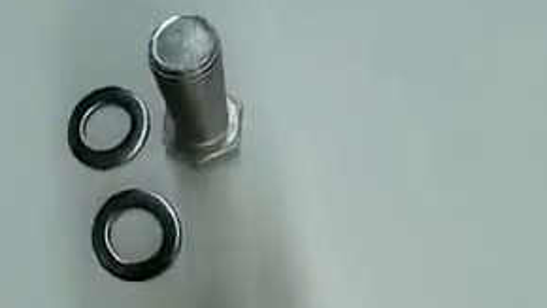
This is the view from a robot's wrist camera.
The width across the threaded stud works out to 1.8cm.
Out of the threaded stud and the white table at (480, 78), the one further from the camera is the white table.
